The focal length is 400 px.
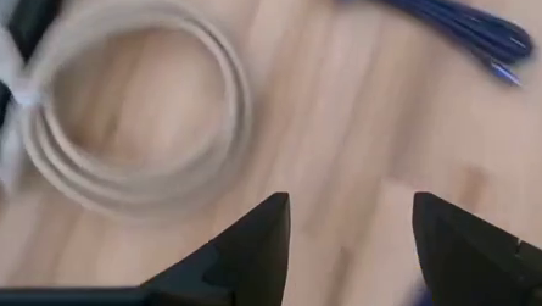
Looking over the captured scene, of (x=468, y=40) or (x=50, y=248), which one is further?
(x=50, y=248)

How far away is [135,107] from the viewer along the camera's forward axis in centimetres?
28.0

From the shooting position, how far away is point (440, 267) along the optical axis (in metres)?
0.085

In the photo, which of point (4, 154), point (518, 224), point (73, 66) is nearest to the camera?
point (518, 224)

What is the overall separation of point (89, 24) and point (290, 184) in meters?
0.169

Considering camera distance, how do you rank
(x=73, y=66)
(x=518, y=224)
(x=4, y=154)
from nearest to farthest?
(x=518, y=224)
(x=4, y=154)
(x=73, y=66)

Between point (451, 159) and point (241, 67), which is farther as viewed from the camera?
point (241, 67)

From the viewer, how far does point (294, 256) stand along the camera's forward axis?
0.256 m

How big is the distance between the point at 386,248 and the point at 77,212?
20.4 centimetres

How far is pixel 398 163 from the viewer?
253 mm

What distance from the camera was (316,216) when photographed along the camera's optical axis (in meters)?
0.257

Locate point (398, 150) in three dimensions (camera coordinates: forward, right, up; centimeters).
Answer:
(25.5, 8.5, 0.2)

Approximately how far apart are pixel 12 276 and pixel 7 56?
0.460 feet

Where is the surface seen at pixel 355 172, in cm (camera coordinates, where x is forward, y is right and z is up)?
(25.7, 5.6, -1.3)

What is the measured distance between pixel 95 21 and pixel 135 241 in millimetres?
149

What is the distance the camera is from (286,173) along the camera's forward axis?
0.262 metres

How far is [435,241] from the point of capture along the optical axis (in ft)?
0.286

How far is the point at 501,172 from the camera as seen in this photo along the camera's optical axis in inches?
9.61

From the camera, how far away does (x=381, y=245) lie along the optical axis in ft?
0.817

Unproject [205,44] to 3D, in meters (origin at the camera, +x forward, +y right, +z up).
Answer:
(0.277, -0.044, 0.075)

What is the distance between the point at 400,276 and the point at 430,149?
0.278 feet

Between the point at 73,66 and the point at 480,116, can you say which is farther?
the point at 73,66

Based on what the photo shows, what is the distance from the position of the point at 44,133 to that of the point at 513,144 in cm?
30.8
